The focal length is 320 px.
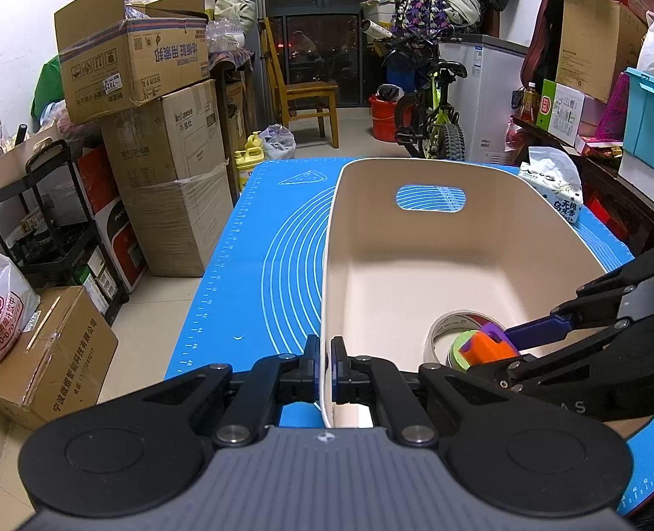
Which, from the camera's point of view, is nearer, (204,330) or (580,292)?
(580,292)

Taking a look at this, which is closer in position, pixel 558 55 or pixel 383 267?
pixel 383 267

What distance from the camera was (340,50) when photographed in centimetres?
249.2

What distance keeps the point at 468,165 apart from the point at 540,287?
5.68 inches

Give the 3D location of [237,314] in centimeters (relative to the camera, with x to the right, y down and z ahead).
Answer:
(-8.8, 4.9, 29.9)

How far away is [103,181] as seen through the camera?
760 millimetres

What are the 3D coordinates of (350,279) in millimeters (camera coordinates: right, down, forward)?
(24, 14, 325)

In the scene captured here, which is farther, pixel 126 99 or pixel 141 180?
pixel 141 180

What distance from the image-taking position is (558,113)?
81.2 centimetres

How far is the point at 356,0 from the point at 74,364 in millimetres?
3238

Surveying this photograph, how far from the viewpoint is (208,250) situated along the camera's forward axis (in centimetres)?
100.4

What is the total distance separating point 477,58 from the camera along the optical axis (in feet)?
3.60

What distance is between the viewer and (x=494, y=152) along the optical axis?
4.392 ft

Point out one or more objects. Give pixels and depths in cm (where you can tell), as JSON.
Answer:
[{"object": "tissue pack", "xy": [554, 186], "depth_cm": 41.5}, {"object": "blue mat", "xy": [259, 262], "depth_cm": 36.2}, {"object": "tape", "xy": [449, 329], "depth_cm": 26.2}, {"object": "toy", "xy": [491, 346]}, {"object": "bicycle", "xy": [432, 110]}, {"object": "beige plastic bin", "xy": [453, 253], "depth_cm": 34.7}]

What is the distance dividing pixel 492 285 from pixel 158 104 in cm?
82.1

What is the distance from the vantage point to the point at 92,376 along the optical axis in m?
0.63

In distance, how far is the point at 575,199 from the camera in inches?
15.48

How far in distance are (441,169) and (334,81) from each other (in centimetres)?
296.1
